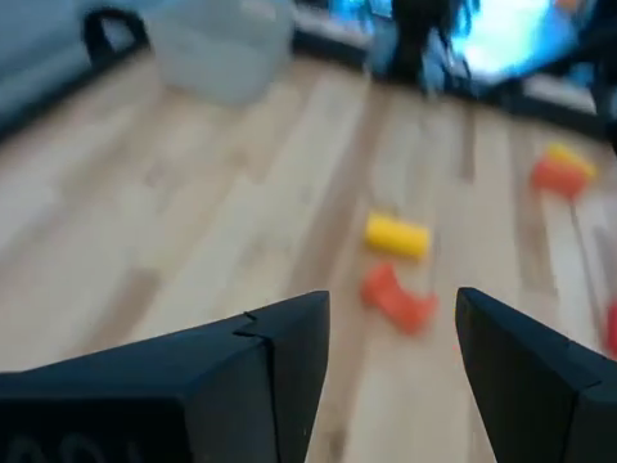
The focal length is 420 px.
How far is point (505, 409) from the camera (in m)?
0.08
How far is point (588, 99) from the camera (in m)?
0.73
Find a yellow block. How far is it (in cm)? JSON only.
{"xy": [397, 237], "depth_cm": 40.6}
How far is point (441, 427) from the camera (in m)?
0.31
